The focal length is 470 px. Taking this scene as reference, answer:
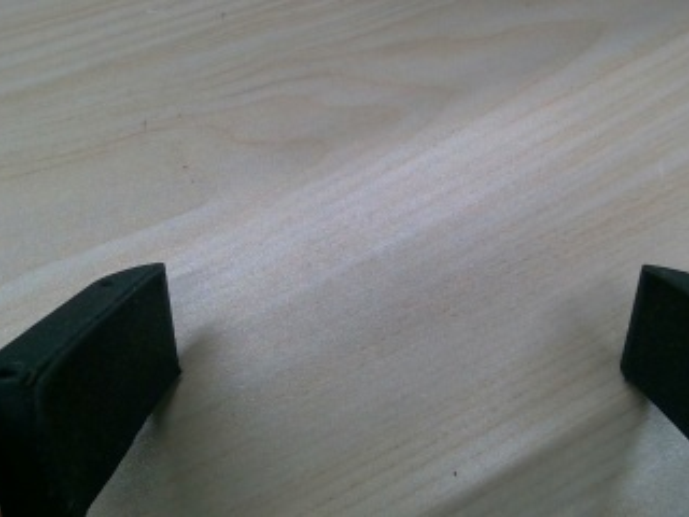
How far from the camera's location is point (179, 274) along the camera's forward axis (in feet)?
0.365

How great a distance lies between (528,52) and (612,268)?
0.072 m

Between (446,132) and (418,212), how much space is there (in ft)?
0.088

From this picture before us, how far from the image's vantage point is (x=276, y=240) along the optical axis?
0.375ft

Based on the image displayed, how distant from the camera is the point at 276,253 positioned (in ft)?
0.370

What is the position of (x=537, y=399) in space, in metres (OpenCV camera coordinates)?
(0.040, 0.030, 0.097)

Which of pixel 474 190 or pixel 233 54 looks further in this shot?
pixel 233 54

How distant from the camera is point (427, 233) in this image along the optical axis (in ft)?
0.374

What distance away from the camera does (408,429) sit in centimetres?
9.5

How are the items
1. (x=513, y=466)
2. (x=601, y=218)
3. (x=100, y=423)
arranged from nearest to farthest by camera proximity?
1. (x=100, y=423)
2. (x=513, y=466)
3. (x=601, y=218)

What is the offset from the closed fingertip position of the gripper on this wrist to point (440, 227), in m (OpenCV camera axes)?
(0.011, -0.015, 0.001)

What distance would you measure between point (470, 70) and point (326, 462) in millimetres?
113

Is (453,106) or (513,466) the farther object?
(453,106)

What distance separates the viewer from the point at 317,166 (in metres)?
0.123

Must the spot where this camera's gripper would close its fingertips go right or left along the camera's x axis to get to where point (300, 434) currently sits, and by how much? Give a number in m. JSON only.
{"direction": "left", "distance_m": 0.021}

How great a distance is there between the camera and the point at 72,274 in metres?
0.112

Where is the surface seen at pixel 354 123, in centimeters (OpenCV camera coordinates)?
(0.3, -3.7, 12.9)

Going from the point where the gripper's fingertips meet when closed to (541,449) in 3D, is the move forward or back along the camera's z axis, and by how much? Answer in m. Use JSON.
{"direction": "back", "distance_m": 0.021}

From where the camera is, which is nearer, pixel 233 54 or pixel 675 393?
pixel 675 393

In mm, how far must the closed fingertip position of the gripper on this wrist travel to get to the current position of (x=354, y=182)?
30

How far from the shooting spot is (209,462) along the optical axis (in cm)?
9.4

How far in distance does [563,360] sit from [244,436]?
6.9 cm

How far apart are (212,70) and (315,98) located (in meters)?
0.033

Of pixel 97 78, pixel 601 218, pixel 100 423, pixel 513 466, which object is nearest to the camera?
pixel 100 423

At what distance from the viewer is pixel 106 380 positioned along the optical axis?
0.063m

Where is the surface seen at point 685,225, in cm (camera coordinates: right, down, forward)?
(8.5, -0.8, 11.3)
